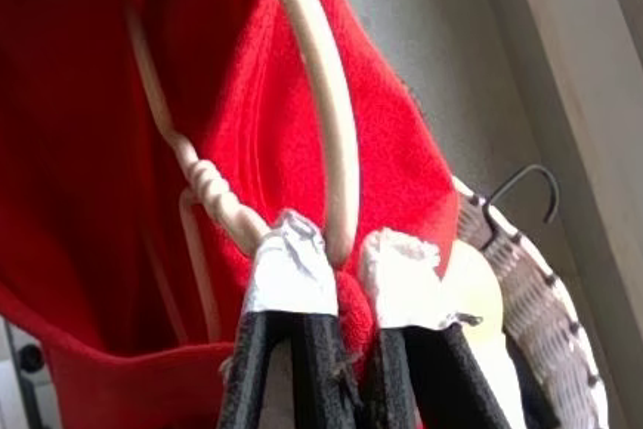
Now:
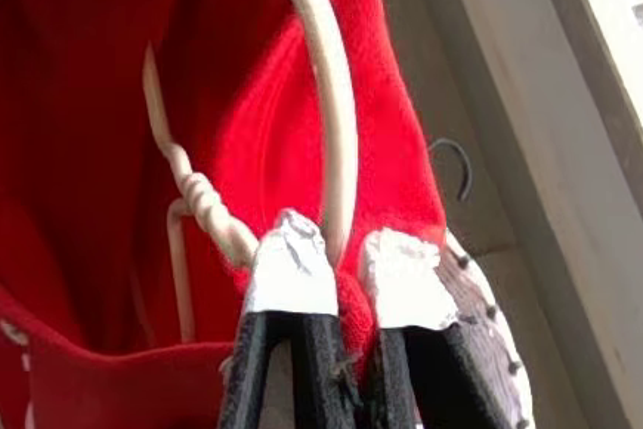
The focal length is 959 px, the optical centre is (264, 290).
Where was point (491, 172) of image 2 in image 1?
[556, 203]
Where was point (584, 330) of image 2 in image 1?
[639, 358]
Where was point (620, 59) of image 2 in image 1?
out of view
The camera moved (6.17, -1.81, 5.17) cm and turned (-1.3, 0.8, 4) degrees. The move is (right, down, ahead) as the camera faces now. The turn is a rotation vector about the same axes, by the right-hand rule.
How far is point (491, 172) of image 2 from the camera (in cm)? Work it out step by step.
Match in image 1: (556, 203)
Lens distortion: small
With the camera's turn undone = (556, 203) rotated by (1.3, -0.8, -4) degrees = (535, 162)
Shift in x = 535 − 491 = 44 px
Pixels from centre = 535 − 264 = 271 px
Depth = (focal length × move right − pixels from centre × move ahead) / shift = (959 × 6.17 − 271 × 5.17) / 44 = (5917.03 − 1401.07) / 44 = 4515.96 / 44 = 102.6 cm
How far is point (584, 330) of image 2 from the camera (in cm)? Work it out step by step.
Match in image 1: (639, 358)
Lens distortion: small
With the camera's turn undone = (639, 358) rotated by (1.3, -0.8, -4) degrees = (626, 310)
Shift in x = 626 − 584 = 42 px
Pixels from centre = 626 − 264 = 362 px
Depth = (focal length × move right − pixels from centre × move ahead) / shift = (959 × 6.17 − 362 × 5.17) / 42 = (5917.03 − 1871.54) / 42 = 4045.49 / 42 = 96.3 cm
